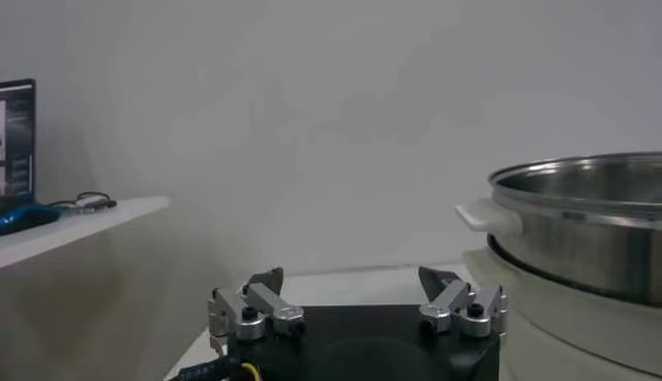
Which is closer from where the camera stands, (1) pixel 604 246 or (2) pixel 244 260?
(1) pixel 604 246

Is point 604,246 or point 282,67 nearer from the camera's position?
point 604,246

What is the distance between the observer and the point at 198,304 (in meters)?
0.78

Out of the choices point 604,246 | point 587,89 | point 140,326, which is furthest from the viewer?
point 140,326

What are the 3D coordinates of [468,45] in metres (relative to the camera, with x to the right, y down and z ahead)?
(0.249, -0.276, 0.629)

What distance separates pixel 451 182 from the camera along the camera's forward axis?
2.213 ft

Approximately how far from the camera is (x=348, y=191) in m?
0.70

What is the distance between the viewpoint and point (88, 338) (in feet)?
2.69

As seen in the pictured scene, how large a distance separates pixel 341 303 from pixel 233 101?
0.45 m

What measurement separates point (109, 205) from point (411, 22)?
0.63m

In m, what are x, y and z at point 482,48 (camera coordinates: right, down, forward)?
(0.276, -0.270, 0.627)

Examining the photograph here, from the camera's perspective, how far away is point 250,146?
70.1 cm

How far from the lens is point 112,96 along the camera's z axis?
0.71m

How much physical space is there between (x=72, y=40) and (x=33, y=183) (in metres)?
0.31

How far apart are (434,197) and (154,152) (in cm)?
59.7

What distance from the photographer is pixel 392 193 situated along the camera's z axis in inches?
27.16

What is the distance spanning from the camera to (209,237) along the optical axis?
0.74 metres

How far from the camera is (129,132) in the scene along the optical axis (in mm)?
723

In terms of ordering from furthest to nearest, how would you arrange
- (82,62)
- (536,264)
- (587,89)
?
(82,62) > (587,89) > (536,264)

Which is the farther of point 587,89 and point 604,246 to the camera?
point 587,89

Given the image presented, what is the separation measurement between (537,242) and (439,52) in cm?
46.1

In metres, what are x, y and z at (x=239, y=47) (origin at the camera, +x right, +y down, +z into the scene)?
(-0.188, -0.290, 0.671)

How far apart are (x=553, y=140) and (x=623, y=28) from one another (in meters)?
0.22
